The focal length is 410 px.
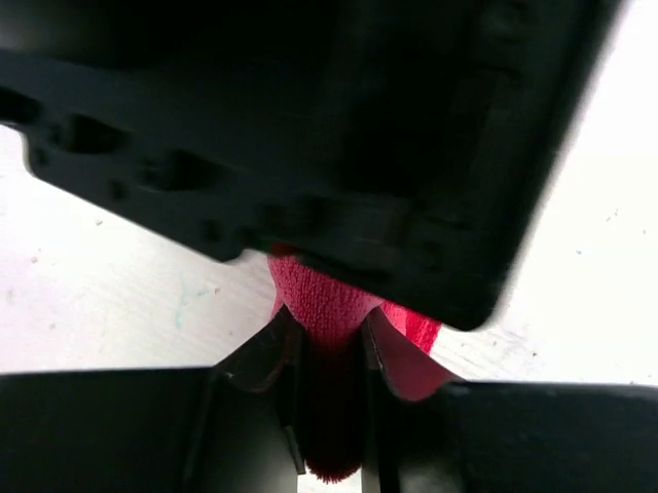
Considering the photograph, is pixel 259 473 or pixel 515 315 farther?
pixel 515 315

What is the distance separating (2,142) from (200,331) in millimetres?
119

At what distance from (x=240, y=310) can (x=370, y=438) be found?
11.3 centimetres

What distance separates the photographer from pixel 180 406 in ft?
0.109

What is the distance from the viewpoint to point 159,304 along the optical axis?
18.4 centimetres

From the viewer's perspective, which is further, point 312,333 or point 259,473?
point 312,333

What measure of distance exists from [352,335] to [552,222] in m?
0.108

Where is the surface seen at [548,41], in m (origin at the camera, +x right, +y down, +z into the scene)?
(0.023, -0.023, 0.044)

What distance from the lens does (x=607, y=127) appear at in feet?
0.520

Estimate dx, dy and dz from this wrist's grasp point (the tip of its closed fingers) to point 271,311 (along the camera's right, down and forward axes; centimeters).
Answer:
(-2.7, 0.7, 2.4)

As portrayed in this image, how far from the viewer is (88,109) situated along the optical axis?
0.176 ft

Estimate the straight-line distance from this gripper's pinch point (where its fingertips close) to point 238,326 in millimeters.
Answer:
57

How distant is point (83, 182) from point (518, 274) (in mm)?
160

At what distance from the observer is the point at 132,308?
7.28 inches

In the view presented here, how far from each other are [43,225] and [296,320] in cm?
14.4

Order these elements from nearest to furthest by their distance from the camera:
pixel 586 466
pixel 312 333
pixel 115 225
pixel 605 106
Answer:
pixel 586 466 < pixel 312 333 < pixel 605 106 < pixel 115 225

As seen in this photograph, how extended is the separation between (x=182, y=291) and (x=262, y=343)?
0.336 ft

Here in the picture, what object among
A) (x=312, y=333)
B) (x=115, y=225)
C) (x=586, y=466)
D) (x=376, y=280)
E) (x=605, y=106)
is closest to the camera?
(x=586, y=466)

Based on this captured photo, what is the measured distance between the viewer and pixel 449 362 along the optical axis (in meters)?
0.180

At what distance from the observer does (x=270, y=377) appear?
72mm

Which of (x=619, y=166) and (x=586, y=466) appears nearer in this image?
(x=586, y=466)

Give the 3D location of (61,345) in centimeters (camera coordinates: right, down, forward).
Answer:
(-13.2, 4.4, 19.0)

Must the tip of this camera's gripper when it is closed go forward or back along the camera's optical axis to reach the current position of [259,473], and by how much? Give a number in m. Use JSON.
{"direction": "back", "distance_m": 0.088}

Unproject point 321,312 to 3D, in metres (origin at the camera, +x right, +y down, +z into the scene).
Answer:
(-0.004, 0.016, 0.107)

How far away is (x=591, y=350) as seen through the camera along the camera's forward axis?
17.5 cm

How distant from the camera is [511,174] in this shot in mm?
48

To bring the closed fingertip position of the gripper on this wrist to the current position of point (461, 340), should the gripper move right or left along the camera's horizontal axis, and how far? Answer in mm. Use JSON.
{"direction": "right", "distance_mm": 56}
